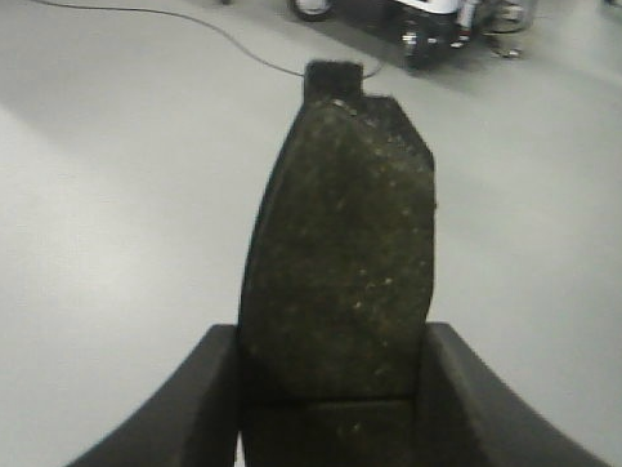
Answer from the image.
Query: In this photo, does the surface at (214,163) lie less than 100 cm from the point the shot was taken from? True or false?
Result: false
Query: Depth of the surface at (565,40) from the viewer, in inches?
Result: approx. 96.6 in
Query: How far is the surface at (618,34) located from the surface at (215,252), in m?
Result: approx. 1.975 m
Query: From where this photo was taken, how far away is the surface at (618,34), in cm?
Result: approx. 251.8 cm
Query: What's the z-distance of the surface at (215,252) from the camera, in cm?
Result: approx. 151.3 cm
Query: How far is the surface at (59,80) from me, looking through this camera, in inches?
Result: approx. 79.9 in
